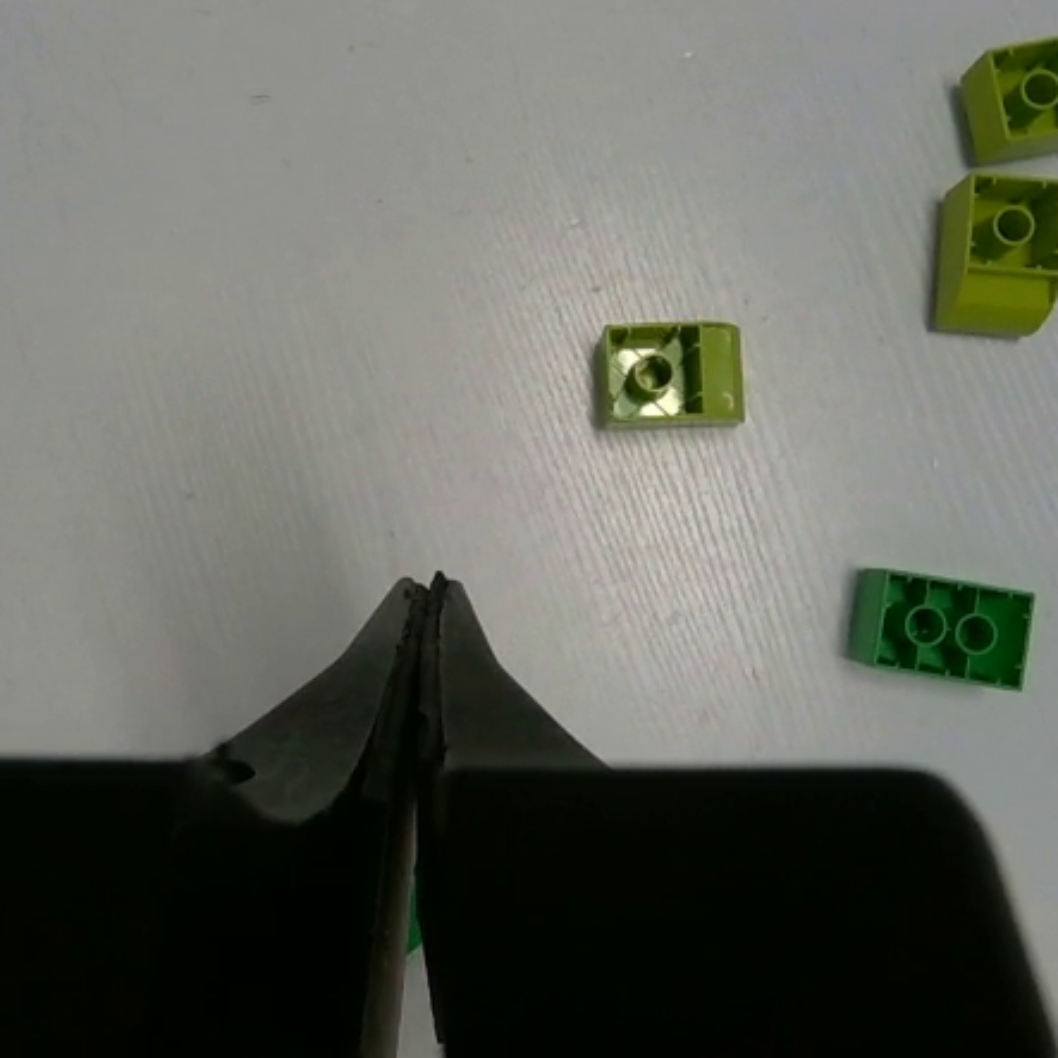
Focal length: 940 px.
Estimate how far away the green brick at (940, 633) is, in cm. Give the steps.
Real size ≈ 3.1 cm
Opposite edges: (933, 675), (949, 581)
Apparent size = √((949 − 933)² + (675 − 581)²) = 95 px
Distance = focal length × real size ÷ apparent size = 940 × 3.1 ÷ 95 = 30.7 cm
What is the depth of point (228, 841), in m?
0.042
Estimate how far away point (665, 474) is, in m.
0.322
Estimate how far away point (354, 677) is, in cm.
10.3
